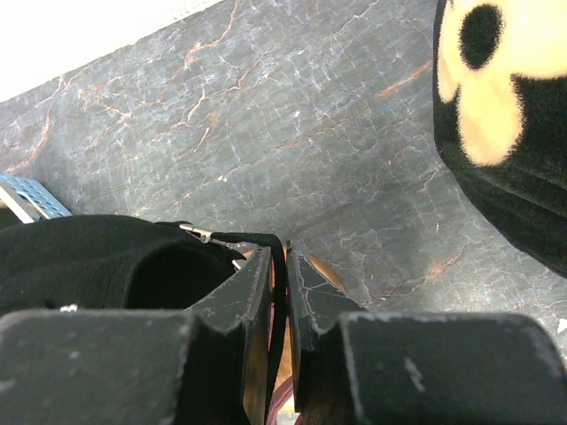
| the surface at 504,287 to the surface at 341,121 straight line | 20.2 centimetres |
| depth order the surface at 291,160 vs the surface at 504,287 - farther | the surface at 291,160 |
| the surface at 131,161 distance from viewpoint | 44.1 centimetres |
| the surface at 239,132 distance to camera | 38.1 centimetres |
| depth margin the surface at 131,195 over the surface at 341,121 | 10.2 centimetres |
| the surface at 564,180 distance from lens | 13.1 centimetres |
